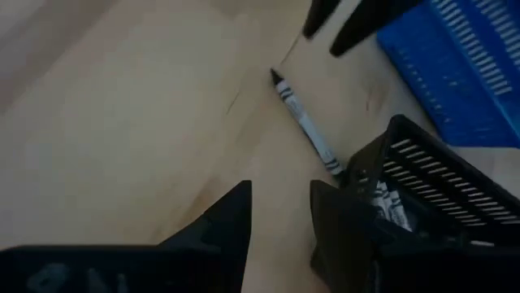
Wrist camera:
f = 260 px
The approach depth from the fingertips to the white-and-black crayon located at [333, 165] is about 0.08 metres.
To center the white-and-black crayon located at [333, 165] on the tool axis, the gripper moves 0.04 metres to the right and 0.02 metres down.
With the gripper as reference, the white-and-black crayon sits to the right.
